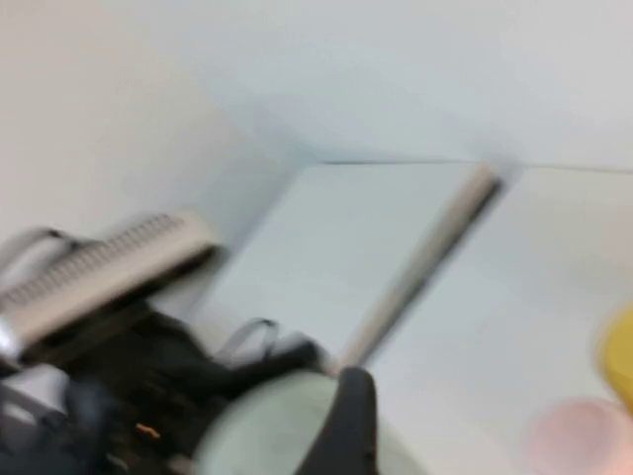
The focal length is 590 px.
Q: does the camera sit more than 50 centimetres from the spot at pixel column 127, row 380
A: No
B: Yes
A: A: No
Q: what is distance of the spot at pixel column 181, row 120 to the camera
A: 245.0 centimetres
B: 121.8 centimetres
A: B: 121.8 centimetres
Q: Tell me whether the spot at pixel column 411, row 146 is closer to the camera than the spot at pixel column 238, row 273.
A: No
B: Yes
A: B: Yes
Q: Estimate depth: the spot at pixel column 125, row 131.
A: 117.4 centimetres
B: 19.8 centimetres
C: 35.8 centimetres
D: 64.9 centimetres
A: A: 117.4 centimetres
